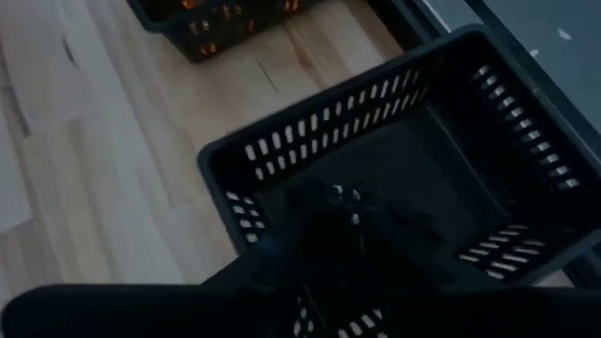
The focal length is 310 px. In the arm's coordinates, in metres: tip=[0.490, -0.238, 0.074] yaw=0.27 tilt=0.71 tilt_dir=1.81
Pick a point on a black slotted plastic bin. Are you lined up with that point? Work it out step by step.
Black slotted plastic bin: at (437, 127)
Going straight down, the gripper lands at: (322, 240)
Error right in the picture ≈ 0.075 m
Error up in the picture ≈ 0.074 m
Picture right, in the arm's axes = (cos(yaw), sin(yaw)) = (cos(0.27), sin(0.27)) = (0.964, 0.267)
Picture up, in the arm's axes = (-sin(yaw), cos(yaw)) = (-0.267, 0.964)
Move = error right × picture right + error up × picture up = 0.075 × (0.964, 0.267) + 0.074 × (-0.267, 0.964) = (0.053, 0.091) m
New position = tip + move = (0.490, -0.238) + (0.053, 0.091) = (0.543, -0.147) m
Distance to move = √(0.053² + 0.091²) = 0.105 m
Lined up (within 0.02 m)? 0.105 ≥ 0.02, so no
